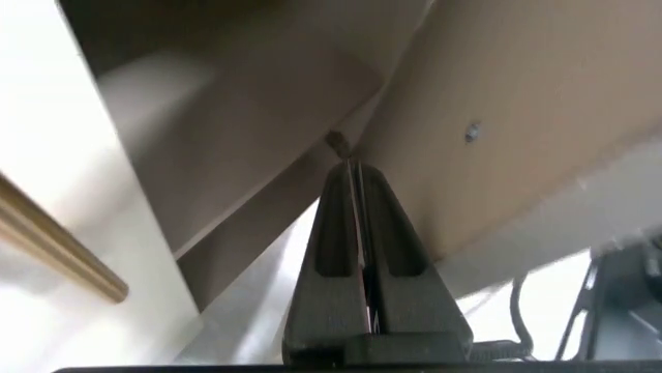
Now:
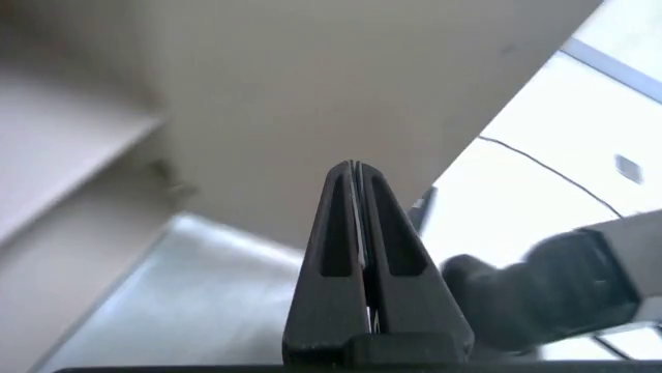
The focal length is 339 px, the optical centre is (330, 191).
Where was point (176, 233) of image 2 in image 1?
hidden
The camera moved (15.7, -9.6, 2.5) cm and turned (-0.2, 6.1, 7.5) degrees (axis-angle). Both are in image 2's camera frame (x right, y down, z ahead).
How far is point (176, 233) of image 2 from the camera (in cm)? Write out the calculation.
Same point in image 1: hidden, so can't triangulate
Estimated depth ≈ 78.2 cm
